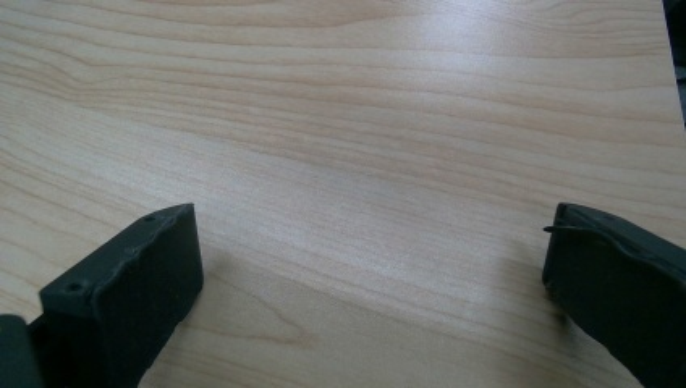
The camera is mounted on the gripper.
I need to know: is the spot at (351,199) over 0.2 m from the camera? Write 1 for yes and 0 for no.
0
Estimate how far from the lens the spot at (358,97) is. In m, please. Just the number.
0.125
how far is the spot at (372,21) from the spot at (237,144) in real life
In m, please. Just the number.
0.077
